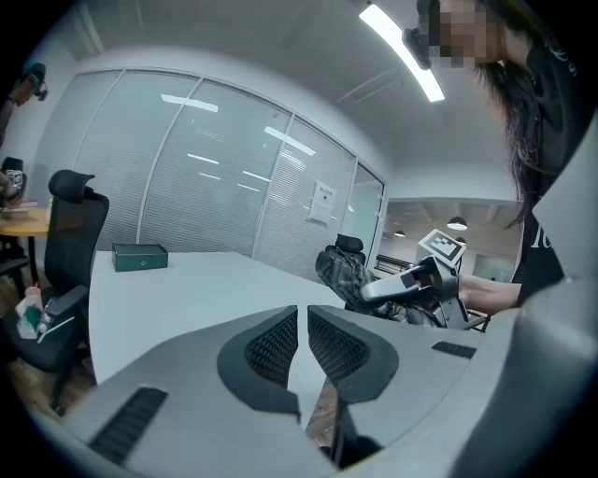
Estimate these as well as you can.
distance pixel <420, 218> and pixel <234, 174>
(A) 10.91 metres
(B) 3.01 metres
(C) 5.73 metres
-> (C) 5.73 metres
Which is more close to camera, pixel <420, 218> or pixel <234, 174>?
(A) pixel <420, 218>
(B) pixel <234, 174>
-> (B) pixel <234, 174>
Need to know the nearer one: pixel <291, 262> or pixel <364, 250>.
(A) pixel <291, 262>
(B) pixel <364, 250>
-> (A) pixel <291, 262>
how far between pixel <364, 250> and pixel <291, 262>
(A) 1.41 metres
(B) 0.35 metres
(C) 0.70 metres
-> (A) 1.41 metres
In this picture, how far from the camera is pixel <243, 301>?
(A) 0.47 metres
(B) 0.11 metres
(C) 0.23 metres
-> (A) 0.47 metres
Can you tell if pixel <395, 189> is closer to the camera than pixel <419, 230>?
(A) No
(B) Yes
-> (B) Yes
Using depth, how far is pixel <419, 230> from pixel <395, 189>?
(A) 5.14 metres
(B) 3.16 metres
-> (B) 3.16 metres
